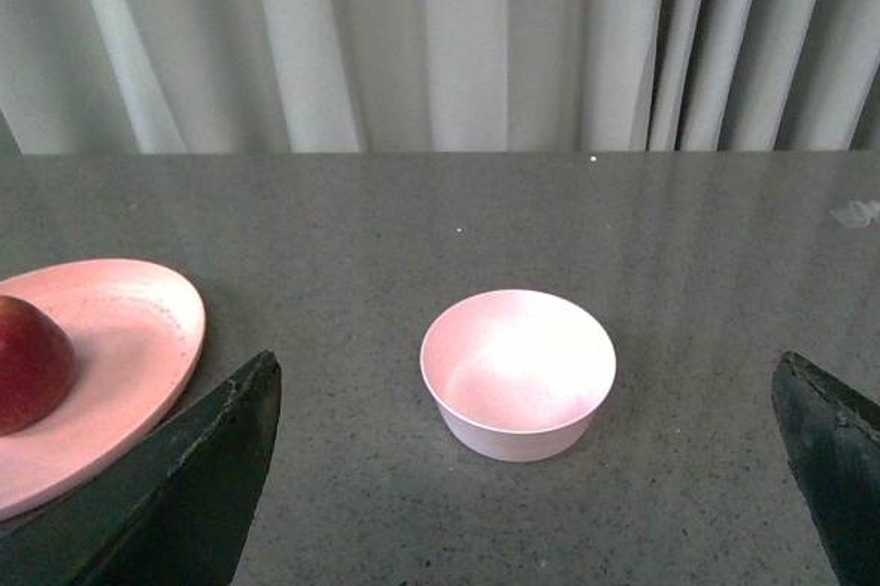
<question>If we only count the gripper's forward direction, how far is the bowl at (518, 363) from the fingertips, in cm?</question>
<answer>approximately 24.3 cm</answer>
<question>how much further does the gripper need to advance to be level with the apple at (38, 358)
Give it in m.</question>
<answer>approximately 0.203 m</answer>
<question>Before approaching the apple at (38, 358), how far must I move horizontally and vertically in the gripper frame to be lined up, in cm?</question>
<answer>left 28.4 cm; down 18.1 cm</answer>
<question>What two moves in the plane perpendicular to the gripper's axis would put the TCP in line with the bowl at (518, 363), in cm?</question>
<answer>right 2.0 cm; down 21.9 cm</answer>
